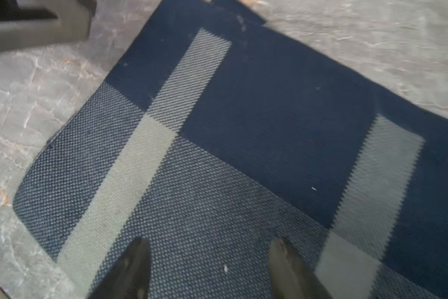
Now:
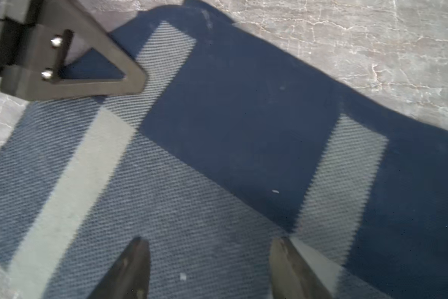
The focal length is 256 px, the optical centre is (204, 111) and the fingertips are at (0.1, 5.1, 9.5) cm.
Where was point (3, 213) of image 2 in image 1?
[50, 208]
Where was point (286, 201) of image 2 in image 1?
[324, 198]
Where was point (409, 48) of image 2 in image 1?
[437, 68]
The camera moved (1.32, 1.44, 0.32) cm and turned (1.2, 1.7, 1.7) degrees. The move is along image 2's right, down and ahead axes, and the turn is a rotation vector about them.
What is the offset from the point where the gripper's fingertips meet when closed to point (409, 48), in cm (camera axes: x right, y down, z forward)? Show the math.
In image 1: (437, 68)
Lens distortion: small, but non-square pixels can throw off triangulation
Depth ~ 21.0 cm
Right of the camera ~ 16.9 cm
Down from the camera ~ -4.8 cm
From the fingertips = (right, down, depth) - fingertips = (16.9, -4.8, 21.0) - (0.1, 5.1, 9.5) = (16.8, -9.9, 11.5) cm
Between the fingers? no
